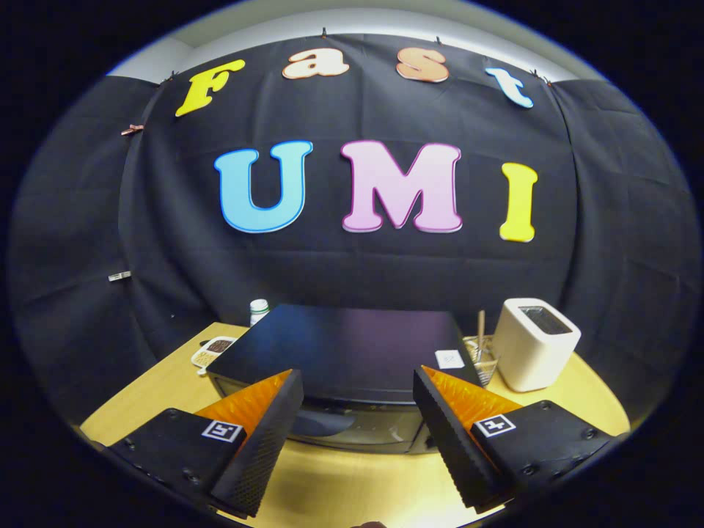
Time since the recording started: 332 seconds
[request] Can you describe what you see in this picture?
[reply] Through a round fisheye view, an open gripper faces a black box-shaped appliance on a light wooden table, with a white container beside it and colorful letters on a dark curtain behind.
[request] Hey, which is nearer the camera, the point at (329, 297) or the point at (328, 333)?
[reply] the point at (328, 333)
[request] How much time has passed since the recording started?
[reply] 332 seconds
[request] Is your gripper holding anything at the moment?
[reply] No, the gripper is open and nothing is between its fingers.
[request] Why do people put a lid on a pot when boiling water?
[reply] A lid traps heat so the water boils faster.
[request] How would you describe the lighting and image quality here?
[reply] Well lit, with strong fisheye distortion
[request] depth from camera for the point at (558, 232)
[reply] 72.8 cm
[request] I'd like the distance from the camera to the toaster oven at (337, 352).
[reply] 29.5 cm
